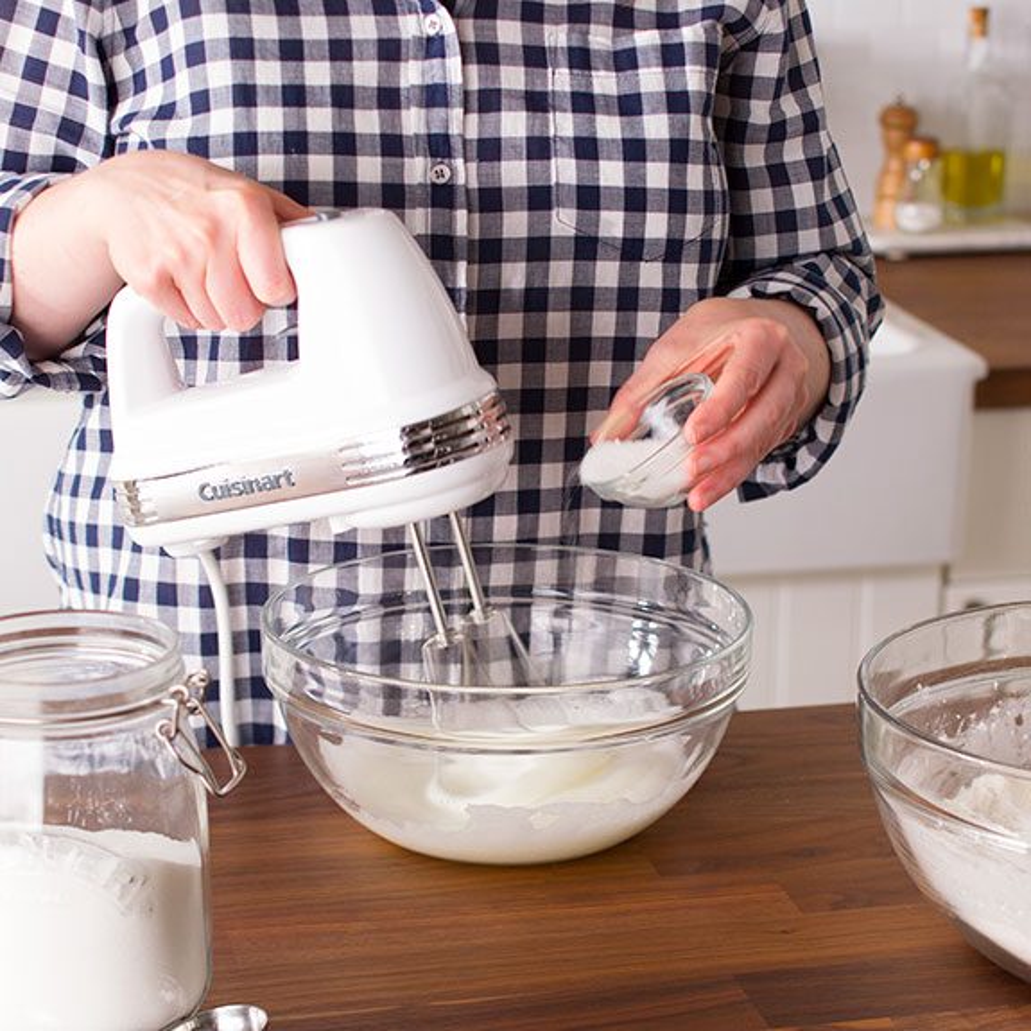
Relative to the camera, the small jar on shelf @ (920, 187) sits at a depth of 3.2 m.
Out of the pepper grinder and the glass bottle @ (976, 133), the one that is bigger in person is the glass bottle.
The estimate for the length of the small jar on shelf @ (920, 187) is 0.1 m.
